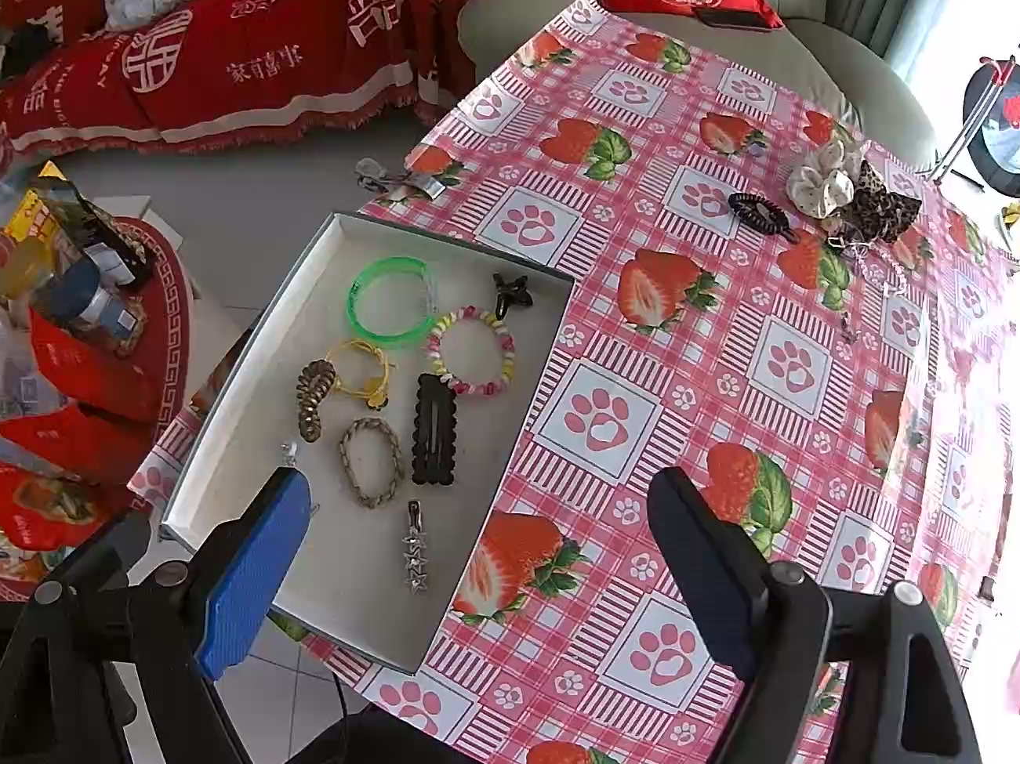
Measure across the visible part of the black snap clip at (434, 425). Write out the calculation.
Physical span ~ 7.7 cm
Edges: (431, 484), (437, 376)
Span in the image = sqrt((437 - 431)**2 + (484 - 376)**2) = 108 px
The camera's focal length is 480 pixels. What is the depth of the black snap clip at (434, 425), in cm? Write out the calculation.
Distance = focal length * physical span / span in the image = 480 * 7.7 / 108 = 34.2 cm
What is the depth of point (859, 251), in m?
0.379
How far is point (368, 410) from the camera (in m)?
0.341
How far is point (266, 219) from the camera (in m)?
1.132
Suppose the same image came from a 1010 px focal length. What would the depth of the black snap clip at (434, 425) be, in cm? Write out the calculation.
Distance = focal length * physical span / span in the image = 1010 * 7.7 / 108 = 72.0 cm
